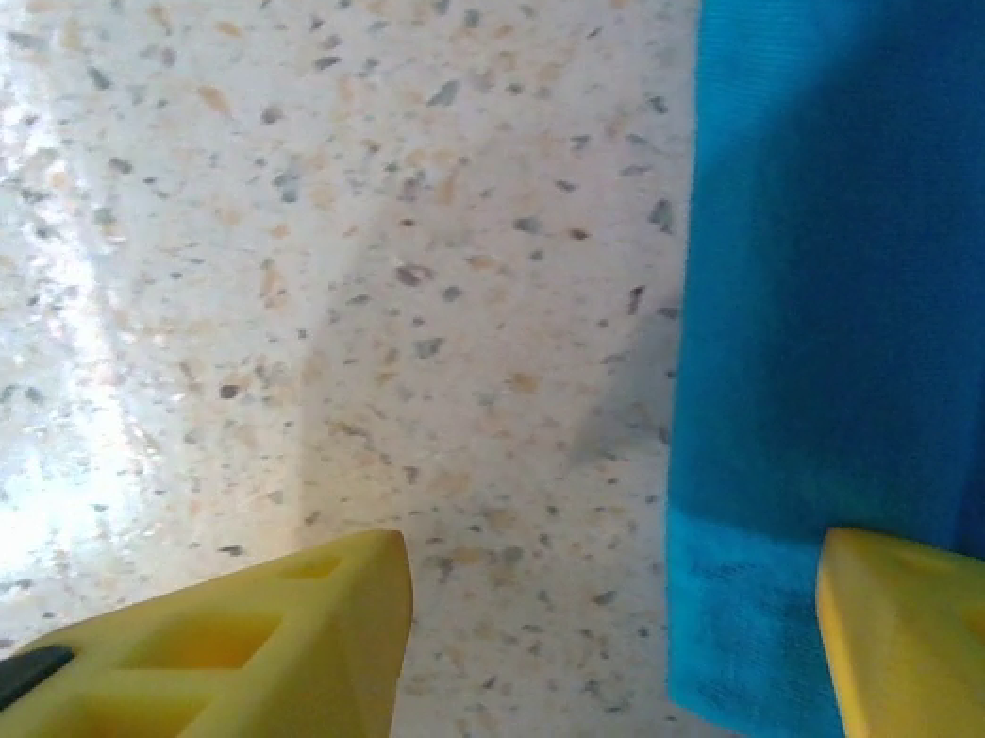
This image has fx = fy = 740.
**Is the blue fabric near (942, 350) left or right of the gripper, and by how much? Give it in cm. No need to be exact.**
4 cm right

